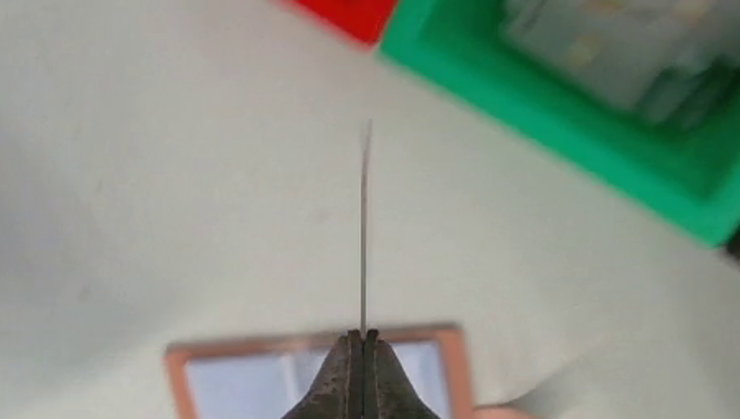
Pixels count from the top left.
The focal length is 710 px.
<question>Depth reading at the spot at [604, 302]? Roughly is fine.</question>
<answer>About 30 cm from the camera.</answer>
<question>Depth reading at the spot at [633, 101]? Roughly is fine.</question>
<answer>About 26 cm from the camera.</answer>
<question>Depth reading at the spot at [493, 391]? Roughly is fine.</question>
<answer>About 32 cm from the camera.</answer>
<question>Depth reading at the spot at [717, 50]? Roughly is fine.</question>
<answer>About 25 cm from the camera.</answer>
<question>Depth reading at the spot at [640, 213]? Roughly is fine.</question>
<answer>About 29 cm from the camera.</answer>
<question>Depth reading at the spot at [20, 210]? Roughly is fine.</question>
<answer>About 38 cm from the camera.</answer>
